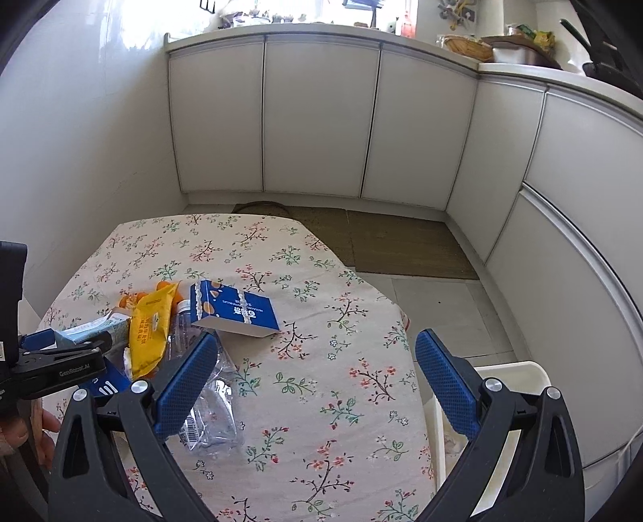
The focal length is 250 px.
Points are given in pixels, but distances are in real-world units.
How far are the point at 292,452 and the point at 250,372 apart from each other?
0.100 m

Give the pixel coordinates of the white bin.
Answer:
(518,381)

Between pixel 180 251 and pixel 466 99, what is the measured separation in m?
1.058

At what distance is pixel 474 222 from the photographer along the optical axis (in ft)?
2.555

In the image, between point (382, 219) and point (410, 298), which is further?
point (382, 219)

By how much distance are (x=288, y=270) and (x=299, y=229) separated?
0.115m

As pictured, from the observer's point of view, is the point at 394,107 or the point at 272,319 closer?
the point at 272,319

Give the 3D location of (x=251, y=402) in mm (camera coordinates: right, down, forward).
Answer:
(-66, 140, 219)

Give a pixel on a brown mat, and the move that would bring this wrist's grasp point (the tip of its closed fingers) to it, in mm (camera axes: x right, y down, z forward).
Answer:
(394,249), offset (285, -96, 749)

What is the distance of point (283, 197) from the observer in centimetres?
102.5

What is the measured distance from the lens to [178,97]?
2.270 feet

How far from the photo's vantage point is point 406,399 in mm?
229

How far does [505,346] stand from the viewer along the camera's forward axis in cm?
56.1

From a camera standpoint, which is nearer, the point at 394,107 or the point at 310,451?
the point at 310,451

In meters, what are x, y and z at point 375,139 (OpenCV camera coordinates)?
(0.219, -0.472, 0.824)

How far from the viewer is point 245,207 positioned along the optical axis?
40.48 inches

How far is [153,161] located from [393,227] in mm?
1000

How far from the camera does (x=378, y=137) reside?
81.6 centimetres

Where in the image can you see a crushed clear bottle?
(209, 394)

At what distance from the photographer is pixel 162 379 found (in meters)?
0.066
